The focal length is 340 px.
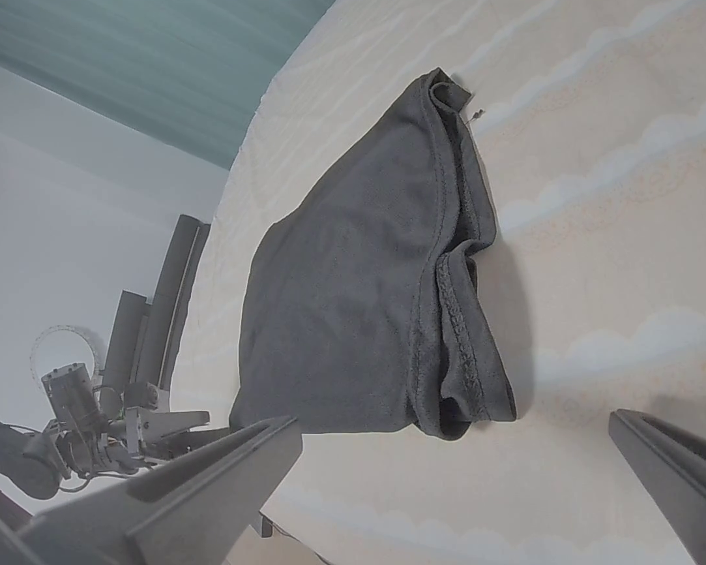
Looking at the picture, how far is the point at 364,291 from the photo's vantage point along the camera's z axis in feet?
0.720

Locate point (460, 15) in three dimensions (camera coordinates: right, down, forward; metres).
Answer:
(0.088, -0.253, 0.251)

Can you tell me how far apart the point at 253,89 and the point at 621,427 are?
7.534 feet

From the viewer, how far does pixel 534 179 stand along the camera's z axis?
0.145 metres

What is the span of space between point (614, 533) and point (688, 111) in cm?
16.7

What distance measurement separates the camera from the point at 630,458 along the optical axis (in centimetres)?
6.6

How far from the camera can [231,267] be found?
668 millimetres

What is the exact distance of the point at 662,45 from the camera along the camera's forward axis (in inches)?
3.59

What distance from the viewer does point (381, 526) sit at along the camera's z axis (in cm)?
17.2

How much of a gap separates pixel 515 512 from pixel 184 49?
2329mm

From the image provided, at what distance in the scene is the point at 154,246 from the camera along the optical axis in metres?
2.292

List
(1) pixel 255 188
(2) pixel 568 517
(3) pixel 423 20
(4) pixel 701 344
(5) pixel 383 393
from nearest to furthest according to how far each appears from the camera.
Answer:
(4) pixel 701 344, (2) pixel 568 517, (5) pixel 383 393, (3) pixel 423 20, (1) pixel 255 188

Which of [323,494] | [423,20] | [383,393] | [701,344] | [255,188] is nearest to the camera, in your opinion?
[701,344]

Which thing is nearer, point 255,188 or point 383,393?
point 383,393

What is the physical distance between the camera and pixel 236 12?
1.426m

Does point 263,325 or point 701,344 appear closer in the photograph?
point 701,344

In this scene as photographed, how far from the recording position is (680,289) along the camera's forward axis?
3.15 inches

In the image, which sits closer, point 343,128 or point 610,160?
point 610,160

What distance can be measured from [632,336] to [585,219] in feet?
0.177

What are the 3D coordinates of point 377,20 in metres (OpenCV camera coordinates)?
(0.017, -0.424, 0.464)

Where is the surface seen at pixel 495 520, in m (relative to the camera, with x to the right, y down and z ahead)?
(0.053, 0.102, 0.118)

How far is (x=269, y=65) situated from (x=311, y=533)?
2095mm

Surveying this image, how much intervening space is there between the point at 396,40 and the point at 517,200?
0.332 m
